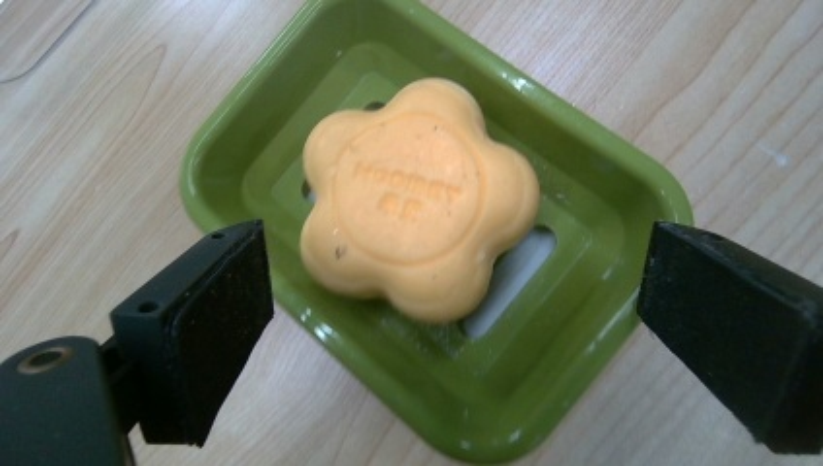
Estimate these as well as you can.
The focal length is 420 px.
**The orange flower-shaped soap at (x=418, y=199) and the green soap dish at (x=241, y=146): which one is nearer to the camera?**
the orange flower-shaped soap

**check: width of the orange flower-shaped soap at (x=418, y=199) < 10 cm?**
yes

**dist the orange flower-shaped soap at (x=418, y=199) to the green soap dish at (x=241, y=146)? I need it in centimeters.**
approx. 6.6 cm

